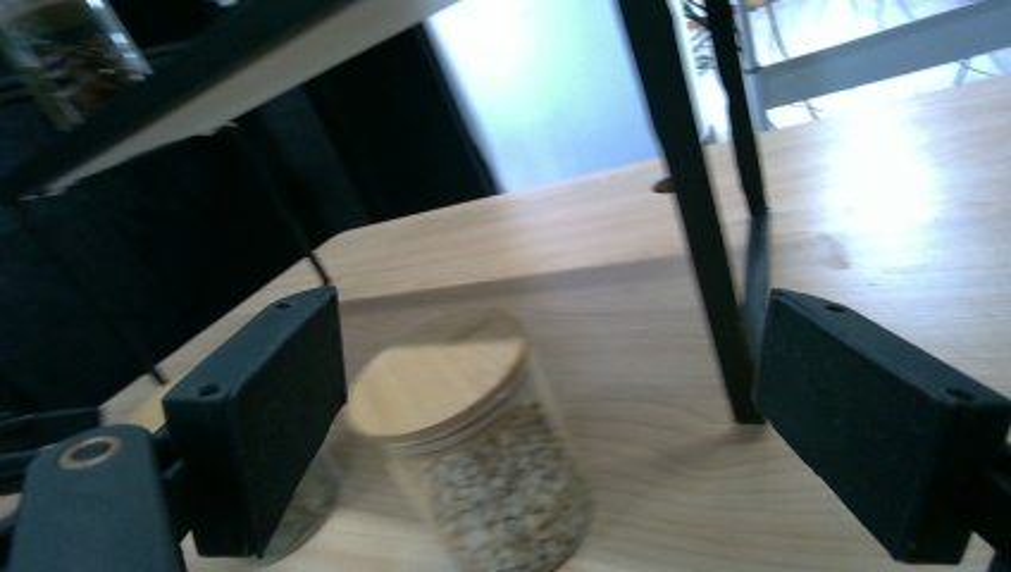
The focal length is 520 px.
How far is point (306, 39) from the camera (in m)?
0.219
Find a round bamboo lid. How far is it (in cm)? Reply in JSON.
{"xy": [437, 380], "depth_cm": 17.2}
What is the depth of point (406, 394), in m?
0.172
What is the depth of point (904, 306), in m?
0.235
